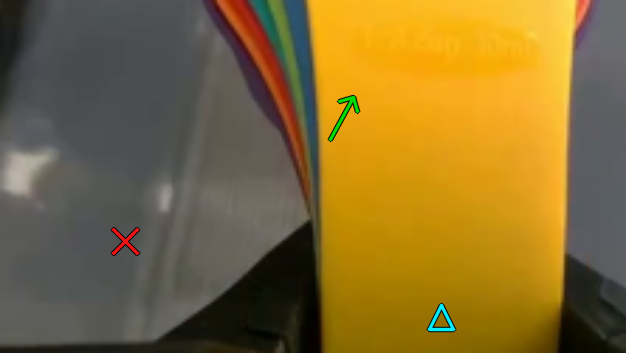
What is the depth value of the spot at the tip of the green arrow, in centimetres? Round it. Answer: 7
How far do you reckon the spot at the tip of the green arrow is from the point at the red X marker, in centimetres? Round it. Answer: 13
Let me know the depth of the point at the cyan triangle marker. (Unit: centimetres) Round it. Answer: 7
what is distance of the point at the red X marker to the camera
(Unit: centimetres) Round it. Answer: 18
